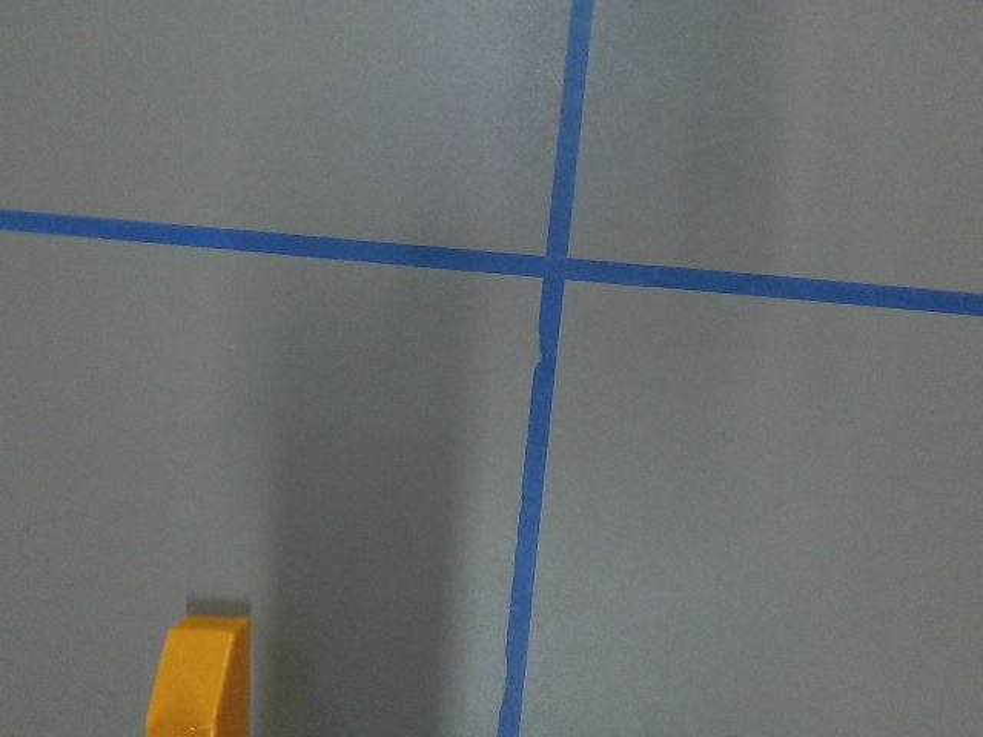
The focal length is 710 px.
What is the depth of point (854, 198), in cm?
32.0
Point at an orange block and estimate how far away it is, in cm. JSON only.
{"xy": [200, 699], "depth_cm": 29.7}
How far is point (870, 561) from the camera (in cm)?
32.2
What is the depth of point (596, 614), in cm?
32.9
